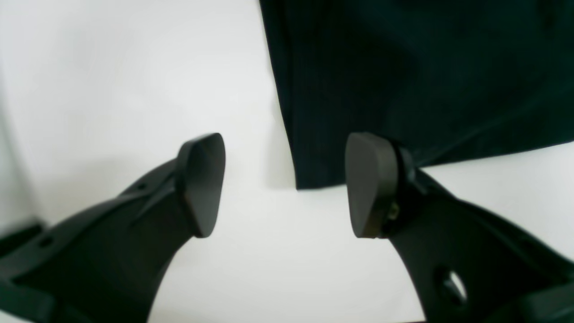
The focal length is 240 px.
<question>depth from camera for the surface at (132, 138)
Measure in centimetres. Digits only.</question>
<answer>22.7</answer>
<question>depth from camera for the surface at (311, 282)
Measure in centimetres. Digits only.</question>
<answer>21.9</answer>
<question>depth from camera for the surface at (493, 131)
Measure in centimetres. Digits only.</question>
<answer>17.1</answer>
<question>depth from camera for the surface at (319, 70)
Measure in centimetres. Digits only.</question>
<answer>18.5</answer>
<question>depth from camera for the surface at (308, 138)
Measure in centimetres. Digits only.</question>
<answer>19.6</answer>
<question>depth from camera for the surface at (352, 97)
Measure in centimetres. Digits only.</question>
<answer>18.5</answer>
